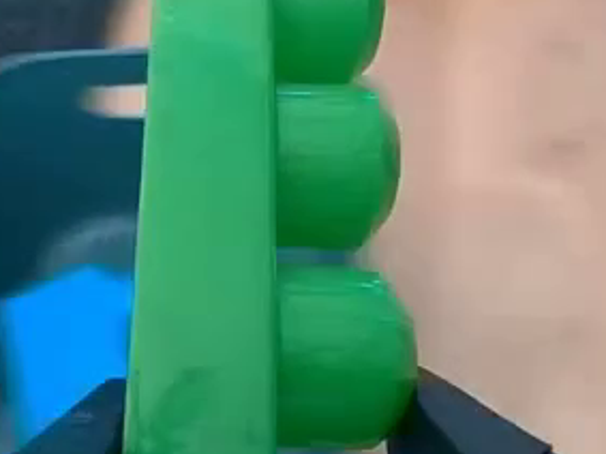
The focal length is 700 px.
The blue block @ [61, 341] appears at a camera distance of 22.2 centimeters.
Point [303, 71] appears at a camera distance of 10.8 centimeters.
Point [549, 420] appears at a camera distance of 21.5 centimeters.
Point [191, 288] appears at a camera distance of 8.1 centimeters.
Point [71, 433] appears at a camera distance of 7.8 centimeters.
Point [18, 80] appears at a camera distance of 21.3 centimeters.
